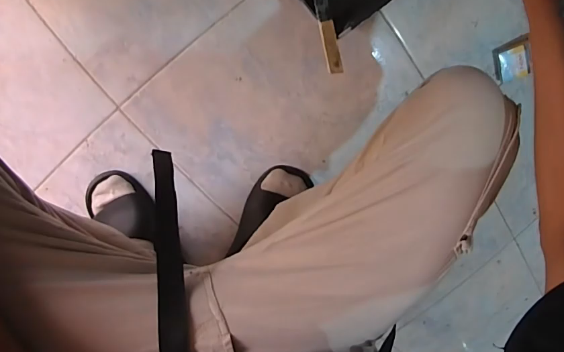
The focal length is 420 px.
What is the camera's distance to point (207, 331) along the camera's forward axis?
361 millimetres

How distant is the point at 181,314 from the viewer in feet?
1.16

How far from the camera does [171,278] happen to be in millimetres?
358

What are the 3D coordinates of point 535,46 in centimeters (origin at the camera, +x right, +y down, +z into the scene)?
(25.6, -12.0, 34.7)

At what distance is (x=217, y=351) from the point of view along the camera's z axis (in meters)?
0.37

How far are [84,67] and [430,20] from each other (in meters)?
0.53

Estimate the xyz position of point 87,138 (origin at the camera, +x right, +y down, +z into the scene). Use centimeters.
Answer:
(-29.9, -4.7, 59.0)

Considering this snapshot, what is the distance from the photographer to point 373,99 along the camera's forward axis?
2.094 ft

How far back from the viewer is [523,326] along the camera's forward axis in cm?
30.2

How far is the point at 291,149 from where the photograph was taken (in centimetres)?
65.8

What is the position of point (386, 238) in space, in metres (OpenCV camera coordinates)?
(0.097, 0.061, 0.382)

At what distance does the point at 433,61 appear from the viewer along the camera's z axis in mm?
631

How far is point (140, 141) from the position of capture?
60.6 cm
